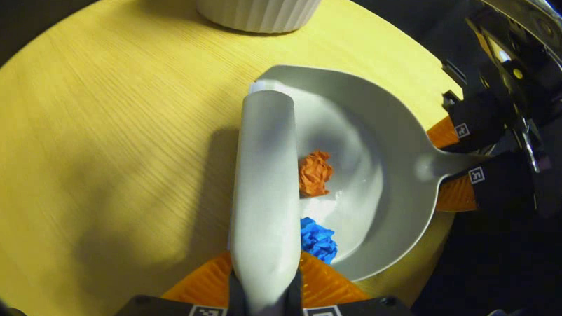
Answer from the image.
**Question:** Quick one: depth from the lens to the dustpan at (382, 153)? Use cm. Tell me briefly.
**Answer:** Somewhere near 24.1 cm.

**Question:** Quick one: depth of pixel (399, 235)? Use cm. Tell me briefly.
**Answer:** Somewhere near 18.8 cm.

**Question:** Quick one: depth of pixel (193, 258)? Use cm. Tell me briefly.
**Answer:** Somewhere near 16.7 cm.

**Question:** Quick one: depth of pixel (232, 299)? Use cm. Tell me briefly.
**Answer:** Somewhere near 8.1 cm.

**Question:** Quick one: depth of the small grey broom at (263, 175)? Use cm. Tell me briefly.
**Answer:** Somewhere near 12.2 cm.

